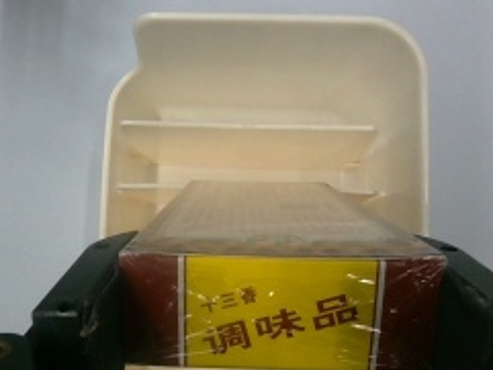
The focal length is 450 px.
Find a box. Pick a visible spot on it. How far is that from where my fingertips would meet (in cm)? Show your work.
Where the fingertips would meet: pixel (259, 270), depth ≈ 11.2 cm
Box: pixel (277, 281), depth ≈ 7.8 cm
Forward = object depth - fingertip depth = 7.8 - 11.2 = -3.4 cm
Right of the fingertips ≈ 0.0 cm
Down from the fingertips ≈ 0.0 cm
Straight-line distance = sqrt(forward^2 + right^2 + down^2) = sqrt((-3.4)^2 + 0.0^2 + 0.0^2) = 3.4 cm
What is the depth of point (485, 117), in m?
0.274
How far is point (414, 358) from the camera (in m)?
0.085
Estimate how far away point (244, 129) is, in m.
0.215
